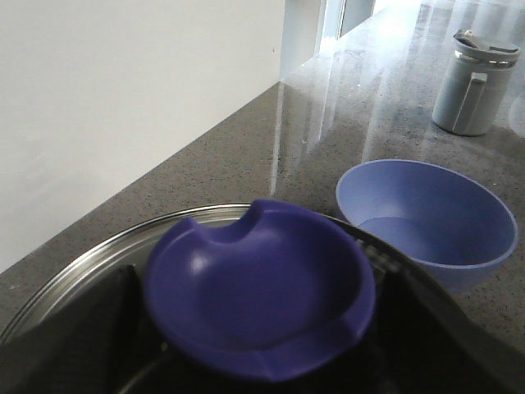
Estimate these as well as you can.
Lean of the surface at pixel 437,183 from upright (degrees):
1
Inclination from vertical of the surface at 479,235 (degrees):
5
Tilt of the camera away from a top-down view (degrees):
53
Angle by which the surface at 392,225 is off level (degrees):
9
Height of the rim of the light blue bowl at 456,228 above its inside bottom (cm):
6.0
